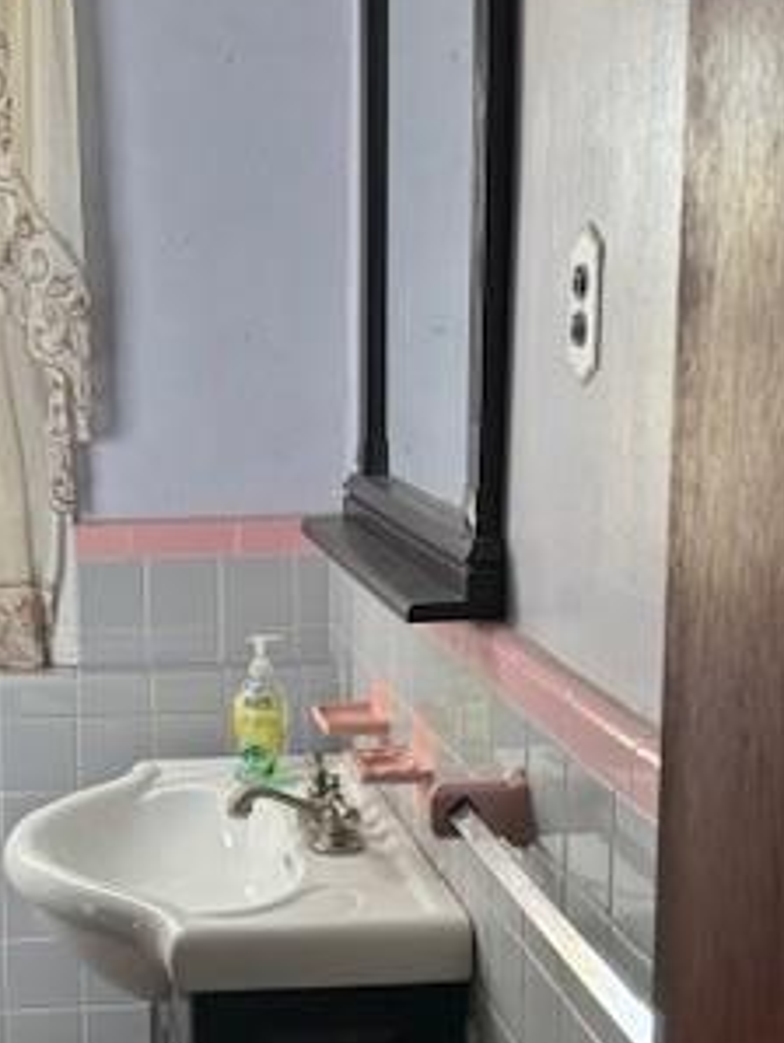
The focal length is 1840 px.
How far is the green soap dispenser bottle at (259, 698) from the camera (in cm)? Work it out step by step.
Edge pixels: (259, 634), (259, 779)
True size ≈ 20.5 cm
Apparent size = 779 - 634 = 145 px
Depth = focal length · true size / apparent size = 1840 · 20.5 / 145 = 260.1 cm
